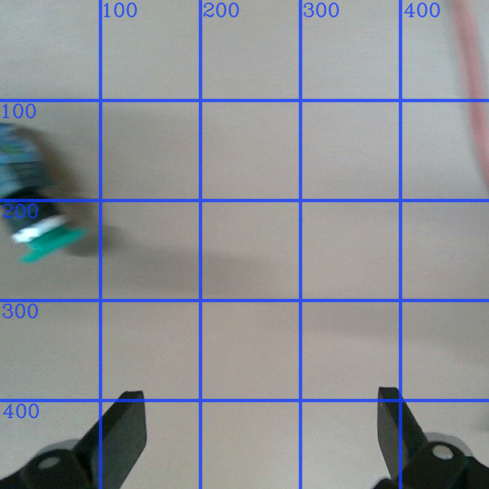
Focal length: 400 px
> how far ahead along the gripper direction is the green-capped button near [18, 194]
Close to 74 mm.
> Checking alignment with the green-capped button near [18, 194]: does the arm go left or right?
That's left.
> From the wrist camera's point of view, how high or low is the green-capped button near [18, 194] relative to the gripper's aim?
Approximately 88 mm up.
